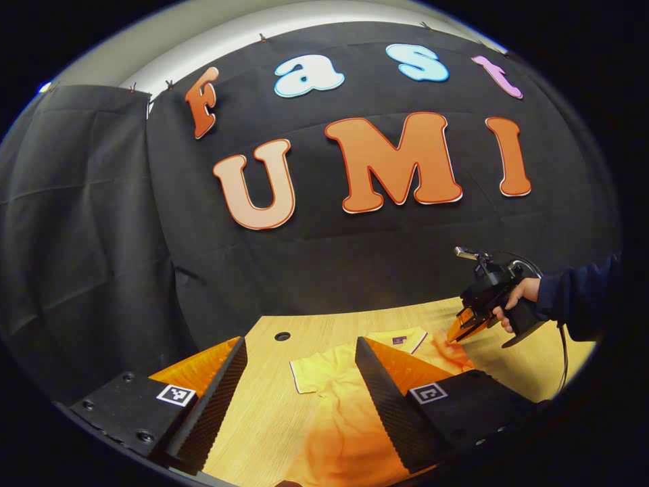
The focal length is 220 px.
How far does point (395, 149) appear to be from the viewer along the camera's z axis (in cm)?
56.1

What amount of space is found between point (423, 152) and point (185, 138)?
911 mm

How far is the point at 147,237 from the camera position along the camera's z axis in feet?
2.108

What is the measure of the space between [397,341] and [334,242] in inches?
15.66

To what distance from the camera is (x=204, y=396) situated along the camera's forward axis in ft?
0.219

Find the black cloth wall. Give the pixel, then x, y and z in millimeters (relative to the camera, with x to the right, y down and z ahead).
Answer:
(339, 257), at (50, 50, 694)

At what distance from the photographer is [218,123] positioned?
64.0 centimetres

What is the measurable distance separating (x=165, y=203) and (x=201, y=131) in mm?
370

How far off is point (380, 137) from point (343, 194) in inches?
9.19

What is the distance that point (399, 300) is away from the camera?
2.286 ft

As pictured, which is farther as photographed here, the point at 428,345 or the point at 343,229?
the point at 343,229

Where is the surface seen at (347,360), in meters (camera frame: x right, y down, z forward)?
(0.071, 0.357, 0.509)

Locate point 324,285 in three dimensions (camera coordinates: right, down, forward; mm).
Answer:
(1, 162, 733)

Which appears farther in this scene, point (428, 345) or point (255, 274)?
point (255, 274)

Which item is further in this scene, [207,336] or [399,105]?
[207,336]

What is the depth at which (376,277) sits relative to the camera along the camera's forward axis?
688 mm

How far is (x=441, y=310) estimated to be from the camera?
0.627 metres

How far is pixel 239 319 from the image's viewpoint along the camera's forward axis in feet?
2.597

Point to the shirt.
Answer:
[339,412]
